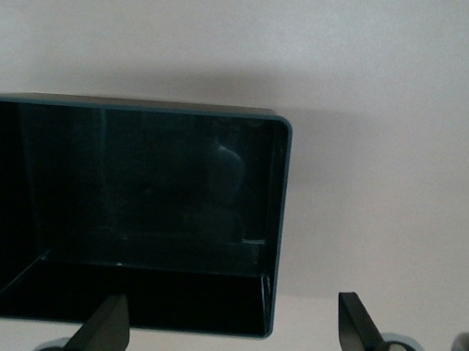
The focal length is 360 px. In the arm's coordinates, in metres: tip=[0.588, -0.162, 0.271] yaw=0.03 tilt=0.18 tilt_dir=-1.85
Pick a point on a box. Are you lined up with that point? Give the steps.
Box: pixel (93, 197)
Spot straight below the gripper: (258, 152)
Offset right in the picture ≈ -0.212 m
Offset up in the picture ≈ -0.059 m
Picture right, in the arm's axes = (cos(yaw), sin(yaw)) = (cos(0.03), sin(0.03)) = (1.000, 0.030)
Picture up, in the arm's axes = (-sin(yaw), cos(yaw)) = (-0.030, 1.000)
Move = offset right × picture right + offset up × picture up = -0.212 × (1.000, 0.030) + (-0.059) × (-0.030, 1.000) = (-0.210, -0.065) m
Goal = tip + move = (0.588, -0.162) + (-0.210, -0.065) = (0.378, -0.227) m
Length of the move = √((-0.210)² + (-0.065)²) = 0.220 m
Lined up (within 0.02 m)? 0.220 ≥ 0.02, so no
